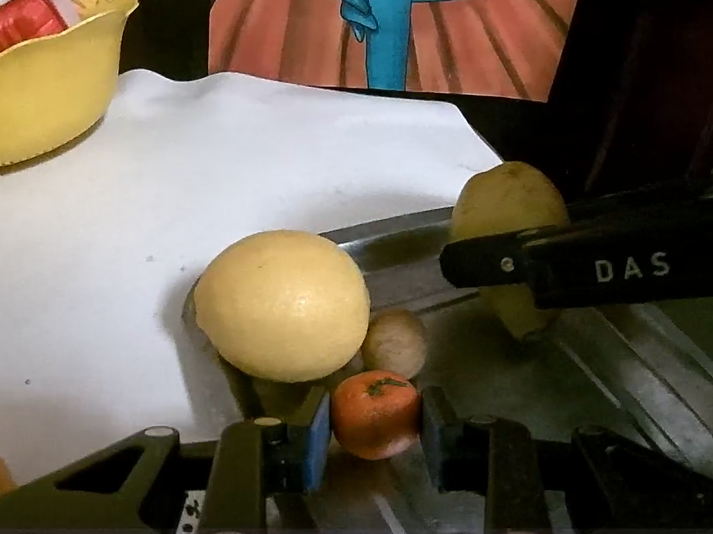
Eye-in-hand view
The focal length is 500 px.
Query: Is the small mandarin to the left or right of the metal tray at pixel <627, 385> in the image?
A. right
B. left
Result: B.
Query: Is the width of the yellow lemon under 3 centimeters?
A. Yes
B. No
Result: B.
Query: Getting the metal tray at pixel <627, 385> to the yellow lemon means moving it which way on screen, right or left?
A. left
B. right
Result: A.
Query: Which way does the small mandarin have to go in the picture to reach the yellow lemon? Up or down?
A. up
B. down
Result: A.
